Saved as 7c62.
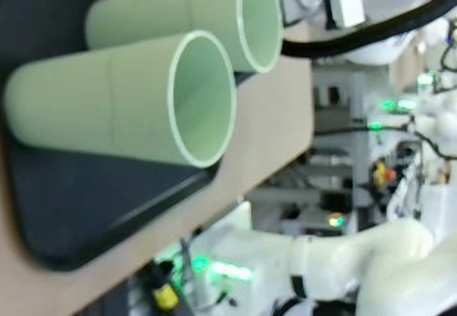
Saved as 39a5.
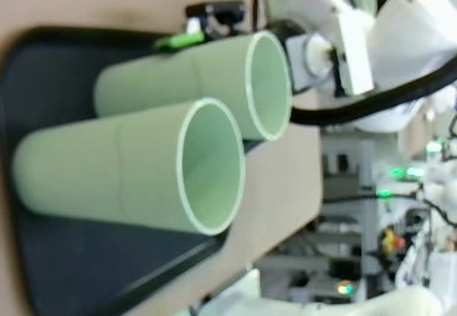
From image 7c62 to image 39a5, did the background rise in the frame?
no
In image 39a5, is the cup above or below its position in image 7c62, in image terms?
below
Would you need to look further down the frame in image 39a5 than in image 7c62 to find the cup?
yes
